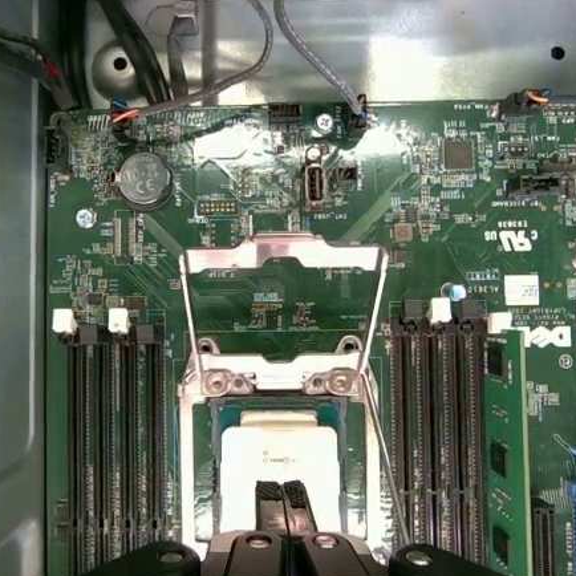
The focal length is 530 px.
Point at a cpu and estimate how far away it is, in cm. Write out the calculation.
Position in the image: (276, 467)
Edges: (219, 471), (340, 471)
Size in pixels = 340 − 219 = 121 px
Physical size ≈ 4.4 cm
Depth = focal length × physical size ÷ size in pixels = 530 × 4.4 ÷ 121 = 19.3 cm
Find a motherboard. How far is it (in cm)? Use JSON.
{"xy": [242, 209], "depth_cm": 20.6}
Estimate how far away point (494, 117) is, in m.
0.204
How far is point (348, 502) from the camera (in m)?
0.198
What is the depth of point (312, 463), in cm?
19.2
